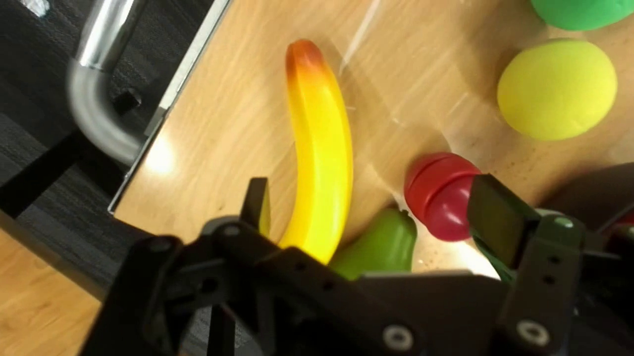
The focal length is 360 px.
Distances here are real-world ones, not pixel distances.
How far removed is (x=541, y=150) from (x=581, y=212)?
51 millimetres

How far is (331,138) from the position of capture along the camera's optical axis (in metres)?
0.196

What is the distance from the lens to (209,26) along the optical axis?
0.212m

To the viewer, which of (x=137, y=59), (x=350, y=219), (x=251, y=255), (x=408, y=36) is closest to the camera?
(x=251, y=255)

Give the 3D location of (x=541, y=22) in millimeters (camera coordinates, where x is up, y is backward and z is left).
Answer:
(98, -224, -138)

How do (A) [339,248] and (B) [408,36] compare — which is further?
(A) [339,248]

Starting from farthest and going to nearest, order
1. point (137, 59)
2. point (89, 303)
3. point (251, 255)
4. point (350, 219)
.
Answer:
point (137, 59)
point (89, 303)
point (350, 219)
point (251, 255)

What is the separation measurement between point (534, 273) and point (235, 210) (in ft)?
0.649

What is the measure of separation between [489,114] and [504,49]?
0.042 meters

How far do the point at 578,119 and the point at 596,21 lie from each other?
4.9cm

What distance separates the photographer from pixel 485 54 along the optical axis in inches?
9.00

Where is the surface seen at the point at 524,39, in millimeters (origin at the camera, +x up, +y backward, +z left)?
(89, -228, -130)

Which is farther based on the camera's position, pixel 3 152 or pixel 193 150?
pixel 3 152

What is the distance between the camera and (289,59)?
189mm

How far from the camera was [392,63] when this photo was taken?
223 millimetres

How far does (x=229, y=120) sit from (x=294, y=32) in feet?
0.215

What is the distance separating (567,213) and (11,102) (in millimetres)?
1256

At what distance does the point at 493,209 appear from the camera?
0.138 m

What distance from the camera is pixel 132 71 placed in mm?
948

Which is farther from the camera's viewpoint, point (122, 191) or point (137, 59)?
point (137, 59)

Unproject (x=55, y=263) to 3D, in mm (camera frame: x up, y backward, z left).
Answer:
(-98, -427, 310)

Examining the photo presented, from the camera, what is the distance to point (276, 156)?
238 mm

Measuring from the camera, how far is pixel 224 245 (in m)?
0.103
